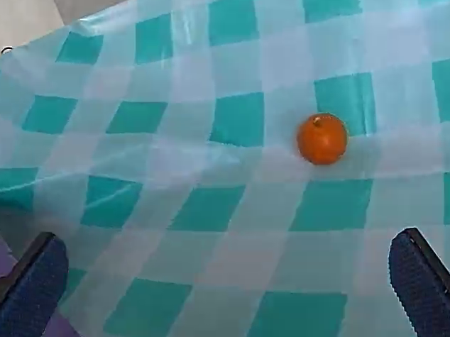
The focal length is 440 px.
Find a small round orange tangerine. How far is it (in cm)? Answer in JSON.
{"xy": [322, 139], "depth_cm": 36.3}
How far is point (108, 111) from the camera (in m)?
0.488
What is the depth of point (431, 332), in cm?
8.2
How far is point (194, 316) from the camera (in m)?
0.276
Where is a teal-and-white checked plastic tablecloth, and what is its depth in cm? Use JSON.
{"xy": [299, 323], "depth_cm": 24.2}
